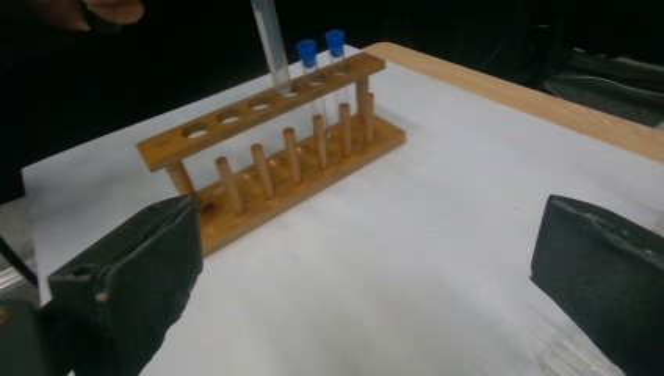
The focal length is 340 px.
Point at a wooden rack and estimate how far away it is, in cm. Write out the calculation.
Position in the image: (254, 193)
Endpoints: (256, 95), (308, 198)
Span in pixels = sqrt((308 - 256)**2 + (198 - 95)**2) = 115 px
Actual span ~ 10.5 cm
Depth = focal length * actual span / span in pixels = 340 * 10.5 / 115 = 31.0 cm
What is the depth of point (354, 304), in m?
0.243
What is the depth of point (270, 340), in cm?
22.9
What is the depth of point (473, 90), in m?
0.494
